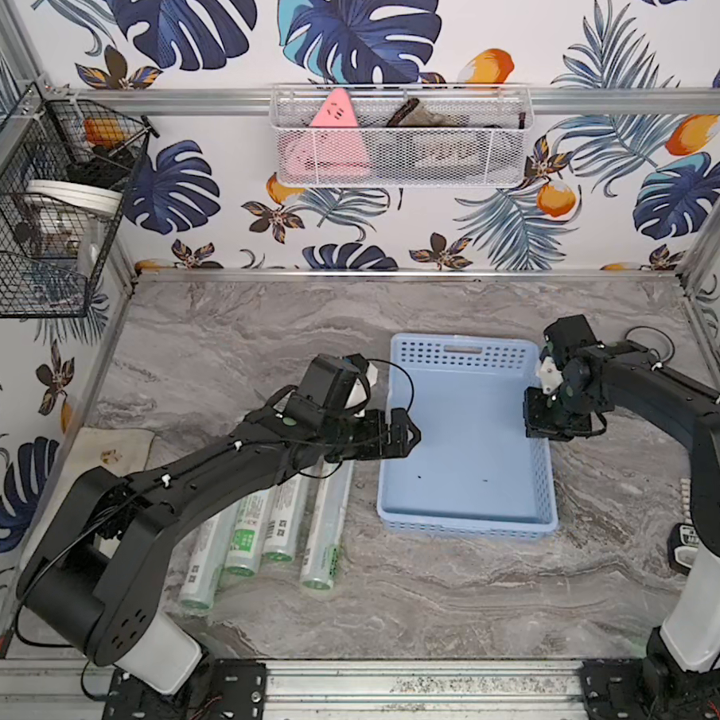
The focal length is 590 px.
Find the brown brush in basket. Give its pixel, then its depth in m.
(410, 114), 0.923 m
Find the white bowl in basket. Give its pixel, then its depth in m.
(92, 196), 0.815 m
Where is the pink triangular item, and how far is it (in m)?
(337, 109), 0.900 m
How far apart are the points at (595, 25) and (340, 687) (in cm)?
99.9
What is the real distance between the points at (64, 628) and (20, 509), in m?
0.57
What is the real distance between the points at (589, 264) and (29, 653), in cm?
119.7
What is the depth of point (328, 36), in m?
0.89
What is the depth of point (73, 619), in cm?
44.6
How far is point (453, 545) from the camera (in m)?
0.89
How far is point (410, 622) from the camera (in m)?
0.82
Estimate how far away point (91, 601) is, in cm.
44.8
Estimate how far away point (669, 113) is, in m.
1.00
